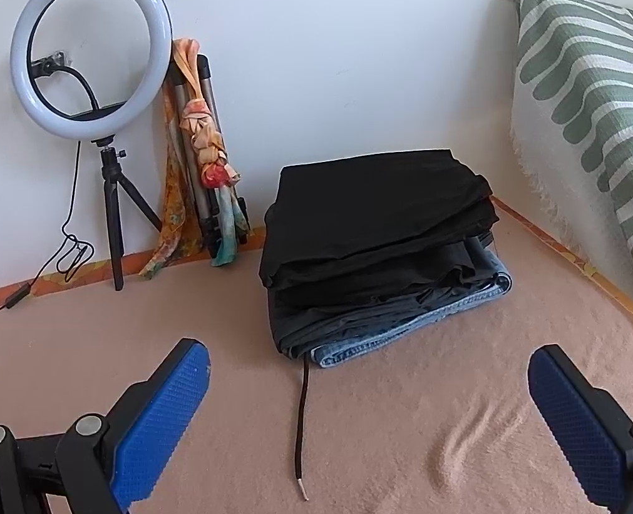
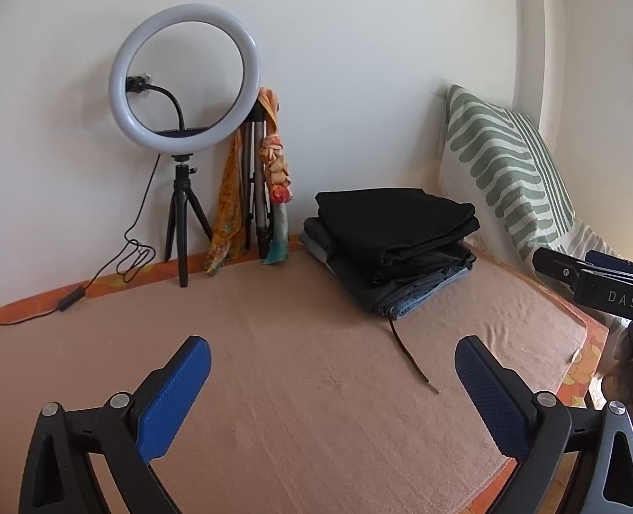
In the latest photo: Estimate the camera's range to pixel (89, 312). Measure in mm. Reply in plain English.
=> The z-distance from the camera to pixel (89, 312) is 382 mm.
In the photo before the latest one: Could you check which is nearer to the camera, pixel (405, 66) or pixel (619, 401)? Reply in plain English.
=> For pixel (405, 66) versus pixel (619, 401), closer to the camera is pixel (619, 401).
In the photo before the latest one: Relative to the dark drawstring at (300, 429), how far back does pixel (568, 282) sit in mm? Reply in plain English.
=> Relative to the camera, pixel (568, 282) is deeper than the dark drawstring at (300, 429) by 102 mm.
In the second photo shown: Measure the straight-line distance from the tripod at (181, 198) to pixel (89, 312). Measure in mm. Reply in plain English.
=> Straight-line distance, the tripod at (181, 198) to pixel (89, 312): 262 mm.
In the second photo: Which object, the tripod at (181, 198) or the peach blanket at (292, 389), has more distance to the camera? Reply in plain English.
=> Between the peach blanket at (292, 389) and the tripod at (181, 198), the one that lies farther from the camera is the tripod.
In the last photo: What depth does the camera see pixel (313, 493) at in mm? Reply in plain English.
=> Seen from the camera, pixel (313, 493) lies at a depth of 199 mm.
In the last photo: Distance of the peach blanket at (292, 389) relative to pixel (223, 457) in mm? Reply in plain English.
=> Pixel (223, 457) and the peach blanket at (292, 389) are 115 mm apart.
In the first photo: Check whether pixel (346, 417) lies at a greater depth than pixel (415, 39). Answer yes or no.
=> No.
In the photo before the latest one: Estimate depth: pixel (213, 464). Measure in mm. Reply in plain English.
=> The range from the camera to pixel (213, 464) is 285 mm.
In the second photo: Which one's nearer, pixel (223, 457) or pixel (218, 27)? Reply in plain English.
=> Weighing pixel (223, 457) against pixel (218, 27) for camera distance, the nearer is pixel (223, 457).
